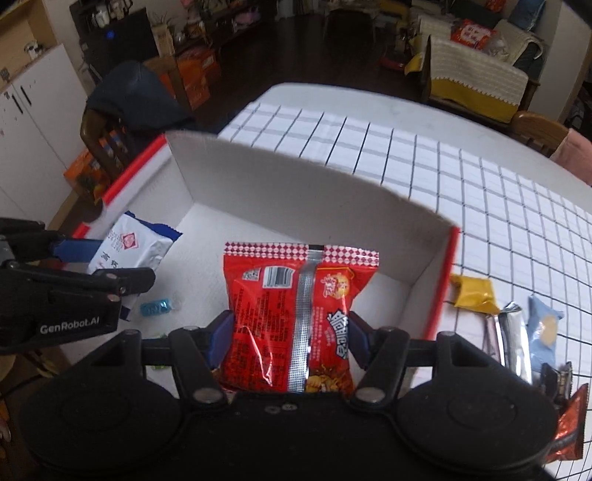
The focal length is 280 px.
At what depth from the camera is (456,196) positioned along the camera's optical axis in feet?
1.024

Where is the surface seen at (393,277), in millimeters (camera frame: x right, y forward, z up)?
(101, 258, -24)

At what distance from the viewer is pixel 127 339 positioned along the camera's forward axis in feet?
0.256

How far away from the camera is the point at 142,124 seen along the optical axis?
0.605m

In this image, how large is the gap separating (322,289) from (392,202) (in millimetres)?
89

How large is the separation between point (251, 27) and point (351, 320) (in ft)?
12.200

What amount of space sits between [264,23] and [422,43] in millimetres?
2541

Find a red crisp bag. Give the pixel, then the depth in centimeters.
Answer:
(296,315), 14.2 centimeters

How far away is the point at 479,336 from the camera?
22.5cm

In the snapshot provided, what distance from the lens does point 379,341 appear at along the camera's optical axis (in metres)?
0.098

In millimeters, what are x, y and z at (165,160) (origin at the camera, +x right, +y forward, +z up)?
(-129, 253, 95)

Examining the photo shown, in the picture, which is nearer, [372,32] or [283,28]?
[372,32]

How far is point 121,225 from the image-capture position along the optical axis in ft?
0.625

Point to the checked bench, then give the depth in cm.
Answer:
[444, 177], 32.9 cm

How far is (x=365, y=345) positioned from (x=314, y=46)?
303.1 cm

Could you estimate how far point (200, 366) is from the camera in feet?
0.227

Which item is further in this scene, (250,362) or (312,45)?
(312,45)

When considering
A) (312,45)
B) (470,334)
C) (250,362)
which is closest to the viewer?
(250,362)

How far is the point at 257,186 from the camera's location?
0.826 feet
